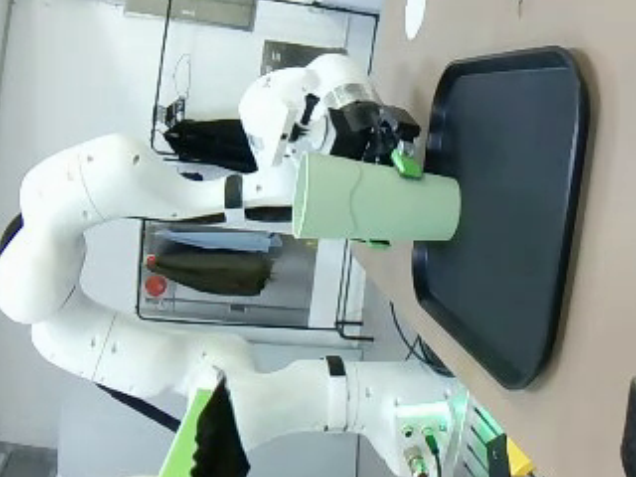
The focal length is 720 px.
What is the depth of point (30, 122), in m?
3.822
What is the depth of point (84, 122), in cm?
391.6
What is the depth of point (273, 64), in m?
4.191
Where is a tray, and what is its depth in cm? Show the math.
Position in the image: (507, 130)
Opposite edges: (479, 362), (518, 52)
Size in the image = √((518 − 479)² + (362 − 52)²) = 312 px
True size ≈ 26.3 cm
Depth = focal length × true size / size in the image = 720 × 26.3 / 312 = 60.7 cm
